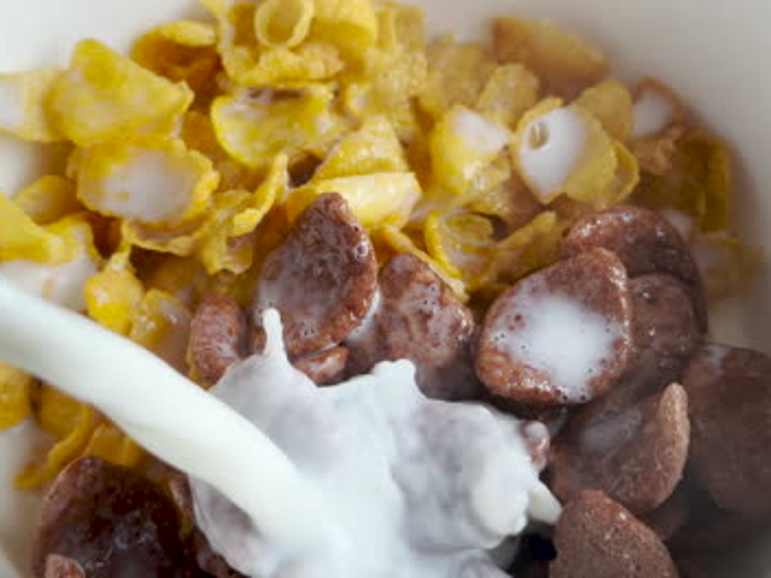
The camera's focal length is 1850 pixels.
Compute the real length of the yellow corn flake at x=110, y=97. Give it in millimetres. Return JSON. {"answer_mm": 23}
